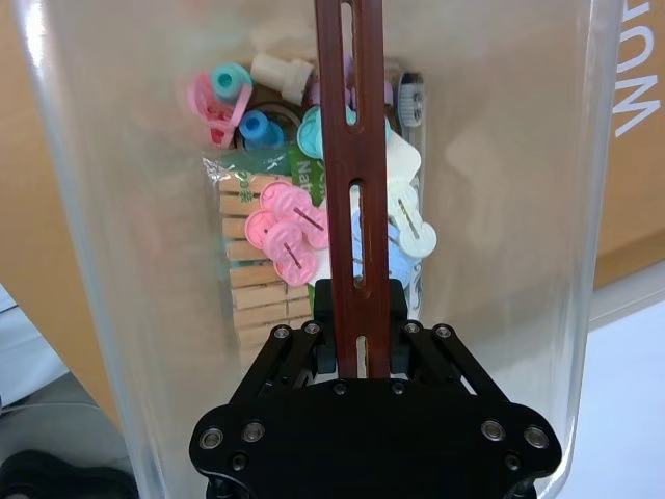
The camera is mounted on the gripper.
Operator: Which is farther away in this picture, the spot at pixel (434,119) or the spot at pixel (17,468)?
Robot: The spot at pixel (17,468)
Operator: How far is the spot at pixel (532,440) away from the spot at pixel (448,96) in millimetres? Roughly is fine.
Robot: 245 millimeters
Operator: How far off is the spot at pixel (33,371) from whoever took this picture in millimetres? Roughly is fine.
Robot: 606 millimeters
Operator: Quick one: depth of the spot at pixel (448,96) in millimetres? Roughly is fine.
Robot: 290 millimeters
Operator: Distance of the spot at pixel (532,440) from the lens in millimetres? Roughly is fine.
Robot: 108 millimeters
Operator: what depth is the spot at pixel (273,23) at
Report lengths in millimetres. Roughly is fine.
Robot: 267 millimeters
Operator: Find the distance between the spot at pixel (278,114) and the camera. Report lengths in millimetres. Roughly is fine.
Robot: 271 millimeters
